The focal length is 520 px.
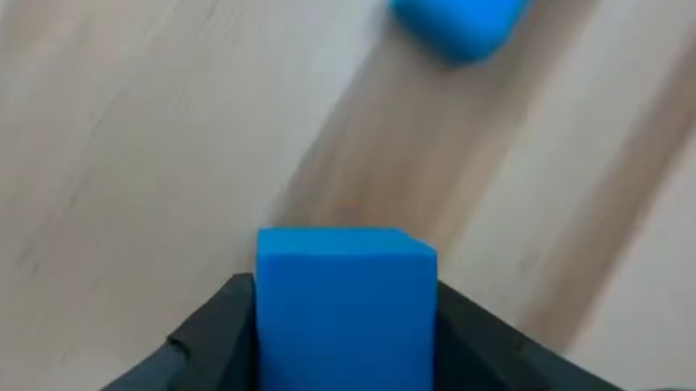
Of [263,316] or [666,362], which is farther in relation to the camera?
[666,362]

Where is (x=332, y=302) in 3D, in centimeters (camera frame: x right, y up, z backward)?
(-0.3, -1.7, -8.4)

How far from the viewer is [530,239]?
138 mm

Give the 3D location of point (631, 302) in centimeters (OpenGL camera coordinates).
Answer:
(7.6, -2.9, -14.8)

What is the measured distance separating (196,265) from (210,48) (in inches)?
1.89

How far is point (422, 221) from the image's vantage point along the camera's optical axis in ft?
0.422

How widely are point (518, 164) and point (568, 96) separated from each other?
21mm

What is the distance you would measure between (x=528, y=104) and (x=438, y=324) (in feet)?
0.235

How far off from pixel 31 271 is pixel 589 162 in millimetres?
137

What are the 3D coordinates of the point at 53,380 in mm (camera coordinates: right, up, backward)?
(-65, -41, -106)

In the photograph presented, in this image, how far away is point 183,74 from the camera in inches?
4.34

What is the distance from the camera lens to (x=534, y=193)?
0.137 meters

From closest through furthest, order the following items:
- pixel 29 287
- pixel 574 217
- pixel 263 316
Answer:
pixel 263 316 < pixel 29 287 < pixel 574 217

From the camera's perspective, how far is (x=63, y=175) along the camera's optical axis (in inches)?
4.09

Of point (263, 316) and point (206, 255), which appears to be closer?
point (263, 316)

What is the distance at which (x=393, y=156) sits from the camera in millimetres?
126

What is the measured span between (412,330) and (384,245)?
0.050ft

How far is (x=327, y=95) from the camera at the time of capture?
0.393 feet

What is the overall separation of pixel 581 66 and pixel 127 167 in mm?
113

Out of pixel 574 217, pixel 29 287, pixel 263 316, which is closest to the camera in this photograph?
pixel 263 316

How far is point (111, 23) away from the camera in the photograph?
105 mm

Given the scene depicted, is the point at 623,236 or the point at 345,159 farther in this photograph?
the point at 623,236

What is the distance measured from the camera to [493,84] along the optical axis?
0.132 m
